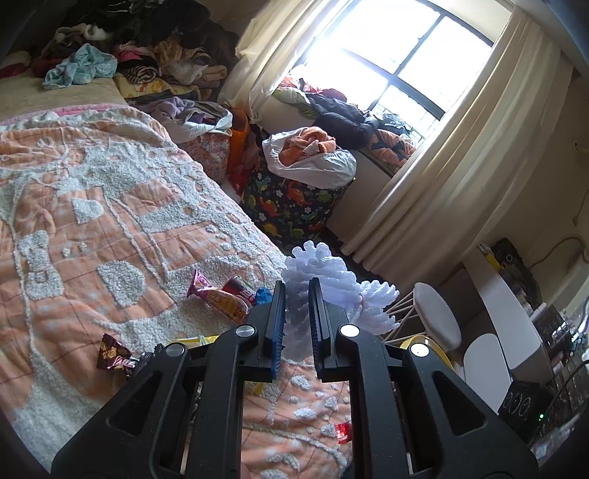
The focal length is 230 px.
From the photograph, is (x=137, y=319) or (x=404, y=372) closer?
(x=404, y=372)

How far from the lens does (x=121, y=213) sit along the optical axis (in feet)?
0.76

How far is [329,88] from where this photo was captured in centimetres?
147.5

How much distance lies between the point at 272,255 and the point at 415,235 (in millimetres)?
1121

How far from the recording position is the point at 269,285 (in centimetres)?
30.3

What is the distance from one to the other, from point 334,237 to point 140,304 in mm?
1355

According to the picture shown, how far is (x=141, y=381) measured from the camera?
4.7 centimetres

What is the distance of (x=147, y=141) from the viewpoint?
0.38m

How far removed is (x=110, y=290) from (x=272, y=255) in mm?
244

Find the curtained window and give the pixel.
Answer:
[405,55]

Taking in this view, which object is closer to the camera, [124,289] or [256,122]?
[124,289]

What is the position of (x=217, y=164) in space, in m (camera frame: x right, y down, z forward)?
(-0.449, -0.407, 1.221)

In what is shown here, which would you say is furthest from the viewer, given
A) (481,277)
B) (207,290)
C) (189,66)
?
(189,66)

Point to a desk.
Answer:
(515, 324)

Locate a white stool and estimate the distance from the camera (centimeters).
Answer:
(438,317), 71.1 centimeters

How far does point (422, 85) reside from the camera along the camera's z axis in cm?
148.1

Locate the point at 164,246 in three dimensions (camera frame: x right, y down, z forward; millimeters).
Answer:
(-154, 14, 239)

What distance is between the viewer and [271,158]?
1.00 meters

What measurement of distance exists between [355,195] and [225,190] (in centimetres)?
80.7

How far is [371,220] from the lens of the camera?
1.21m
